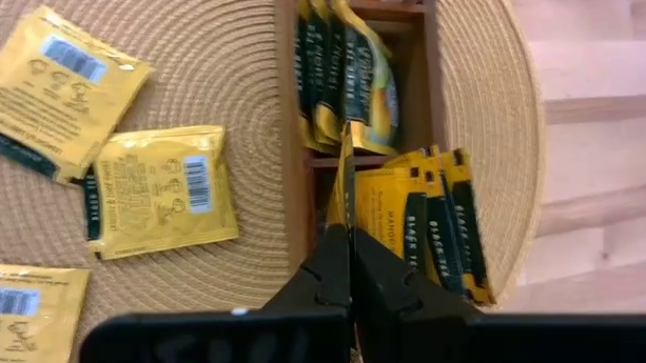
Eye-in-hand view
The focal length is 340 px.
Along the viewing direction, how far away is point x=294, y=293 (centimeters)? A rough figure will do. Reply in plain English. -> The camera is separated from point x=294, y=293 by 6 cm.
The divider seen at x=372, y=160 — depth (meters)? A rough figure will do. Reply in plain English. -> The distance between the lens and the divider seen at x=372, y=160 is 0.16 m.
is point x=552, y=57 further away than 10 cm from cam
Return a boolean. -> true
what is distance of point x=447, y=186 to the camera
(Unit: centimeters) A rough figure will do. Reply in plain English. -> The distance from the camera to point x=447, y=186 is 14 cm.
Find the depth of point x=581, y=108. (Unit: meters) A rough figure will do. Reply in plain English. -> Relative to the camera, point x=581, y=108 sits at a depth of 0.26 m.
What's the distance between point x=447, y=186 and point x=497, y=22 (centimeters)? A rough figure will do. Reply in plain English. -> In the real scene, point x=447, y=186 and point x=497, y=22 are separated by 17 cm, point to point.
